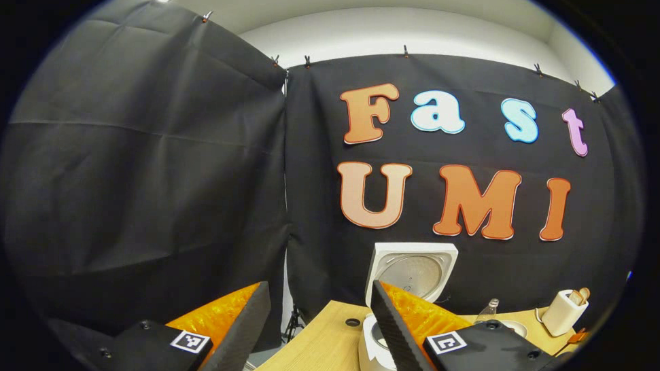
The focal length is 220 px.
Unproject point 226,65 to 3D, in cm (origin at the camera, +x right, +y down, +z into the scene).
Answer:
(-39.9, -54.7, 66.7)

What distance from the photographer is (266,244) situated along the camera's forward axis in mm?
929

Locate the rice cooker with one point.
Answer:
(376,364)

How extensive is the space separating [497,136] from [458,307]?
0.83 metres

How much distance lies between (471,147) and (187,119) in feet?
3.38

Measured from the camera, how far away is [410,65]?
2.796 ft

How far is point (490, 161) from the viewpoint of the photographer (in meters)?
0.69

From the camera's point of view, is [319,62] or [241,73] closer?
[241,73]

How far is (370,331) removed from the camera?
1.411 ft

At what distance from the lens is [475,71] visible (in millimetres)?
717

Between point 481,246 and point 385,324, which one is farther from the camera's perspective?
point 481,246

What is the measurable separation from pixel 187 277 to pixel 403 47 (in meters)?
1.48

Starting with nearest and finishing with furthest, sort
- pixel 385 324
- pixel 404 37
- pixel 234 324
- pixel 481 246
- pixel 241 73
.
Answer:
pixel 234 324, pixel 385 324, pixel 481 246, pixel 241 73, pixel 404 37

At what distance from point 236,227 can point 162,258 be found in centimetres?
33.7

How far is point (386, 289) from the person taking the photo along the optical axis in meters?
0.13

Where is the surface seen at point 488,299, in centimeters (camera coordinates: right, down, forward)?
(69.1, 54.1, 62.1)

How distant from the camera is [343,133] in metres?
0.97

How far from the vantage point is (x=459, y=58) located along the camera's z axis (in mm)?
750
